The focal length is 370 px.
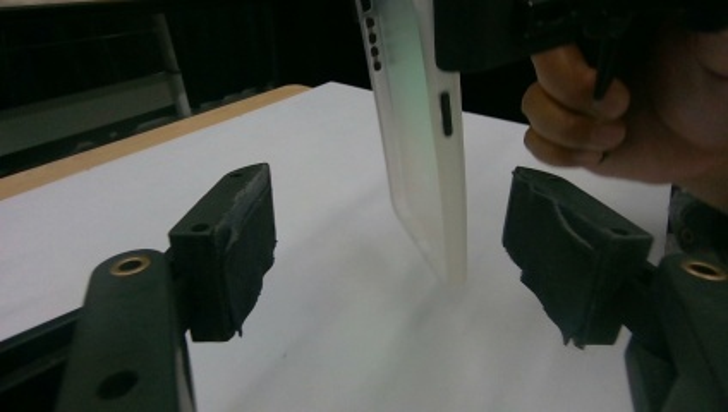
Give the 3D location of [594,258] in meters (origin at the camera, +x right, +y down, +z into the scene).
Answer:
(0.048, 0.011, 0.077)

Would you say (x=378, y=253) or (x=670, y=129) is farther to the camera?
(x=378, y=253)

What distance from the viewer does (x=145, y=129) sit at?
1.966 metres

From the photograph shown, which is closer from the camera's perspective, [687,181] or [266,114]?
[687,181]

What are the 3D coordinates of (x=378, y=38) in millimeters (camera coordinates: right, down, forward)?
(7, -81, 179)

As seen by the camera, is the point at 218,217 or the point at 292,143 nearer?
the point at 218,217

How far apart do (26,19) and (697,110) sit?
1240 mm

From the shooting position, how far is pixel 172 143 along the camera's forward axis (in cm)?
44.5

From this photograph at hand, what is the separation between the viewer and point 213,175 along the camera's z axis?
0.384 metres

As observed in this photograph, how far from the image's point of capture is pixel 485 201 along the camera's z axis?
1.145 ft

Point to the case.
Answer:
[424, 146]

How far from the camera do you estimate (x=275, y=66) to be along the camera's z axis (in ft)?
4.796

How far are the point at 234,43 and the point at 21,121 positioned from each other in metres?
1.238

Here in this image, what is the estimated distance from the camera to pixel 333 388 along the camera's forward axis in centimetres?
20.1

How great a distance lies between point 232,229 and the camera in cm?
8.0

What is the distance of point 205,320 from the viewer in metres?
0.078

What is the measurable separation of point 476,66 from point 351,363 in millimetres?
176

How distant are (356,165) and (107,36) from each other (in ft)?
5.844
